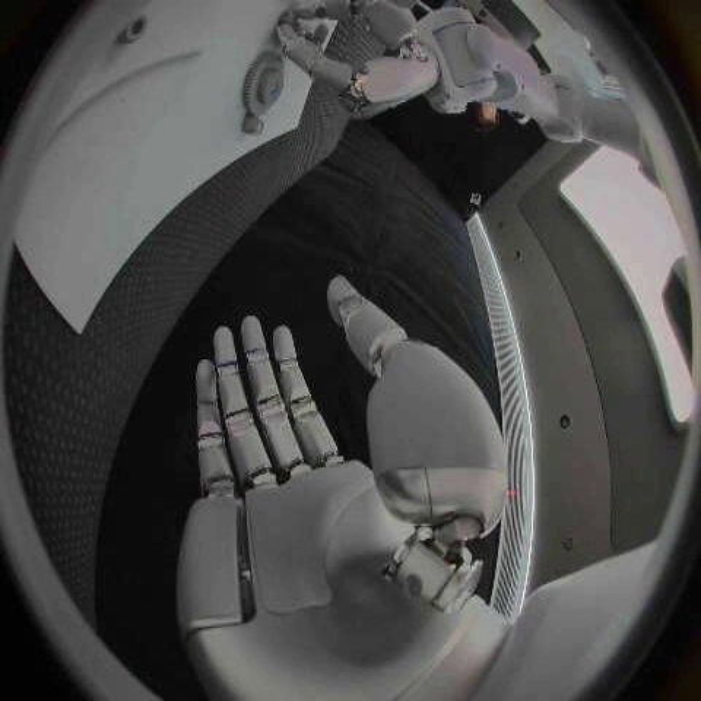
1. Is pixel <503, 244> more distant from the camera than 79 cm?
Yep.
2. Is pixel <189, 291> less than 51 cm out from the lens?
Yep.
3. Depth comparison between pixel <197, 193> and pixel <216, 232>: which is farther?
pixel <216, 232>
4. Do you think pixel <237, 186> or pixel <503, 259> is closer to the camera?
pixel <237, 186>
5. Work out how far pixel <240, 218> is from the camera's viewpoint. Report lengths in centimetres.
27.2
